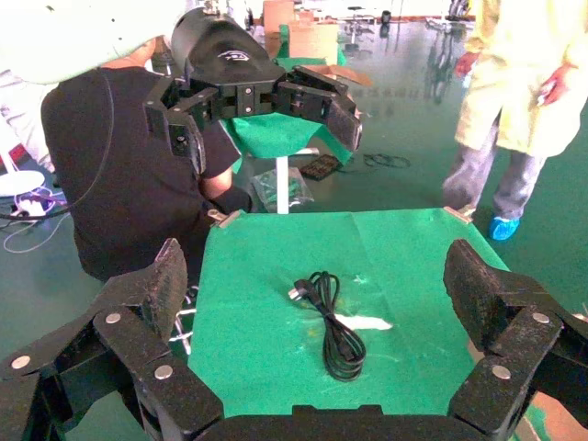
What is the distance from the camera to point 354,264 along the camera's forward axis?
0.802 metres

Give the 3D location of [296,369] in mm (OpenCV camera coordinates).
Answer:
(3, 223, 596)

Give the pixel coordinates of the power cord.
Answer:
[334, 323]

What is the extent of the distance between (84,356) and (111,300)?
0.059 ft

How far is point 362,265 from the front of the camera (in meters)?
0.798

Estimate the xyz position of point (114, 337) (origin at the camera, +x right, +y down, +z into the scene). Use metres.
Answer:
(-0.041, 0.027, 0.090)

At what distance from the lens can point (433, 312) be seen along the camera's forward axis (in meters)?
0.688

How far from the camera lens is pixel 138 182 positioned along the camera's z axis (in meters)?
0.949

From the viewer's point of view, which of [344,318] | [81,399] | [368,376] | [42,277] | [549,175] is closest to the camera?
[81,399]

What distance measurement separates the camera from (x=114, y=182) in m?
0.933

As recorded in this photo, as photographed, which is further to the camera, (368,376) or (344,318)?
(344,318)

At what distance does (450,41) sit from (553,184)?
356.5 centimetres

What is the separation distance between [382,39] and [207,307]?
5438mm

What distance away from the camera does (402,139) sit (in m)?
3.201

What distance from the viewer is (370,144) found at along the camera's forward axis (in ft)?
10.255

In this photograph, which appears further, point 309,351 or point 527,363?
point 309,351

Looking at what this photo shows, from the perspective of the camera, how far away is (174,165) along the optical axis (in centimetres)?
97.8

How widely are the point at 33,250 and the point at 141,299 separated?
2.461 m
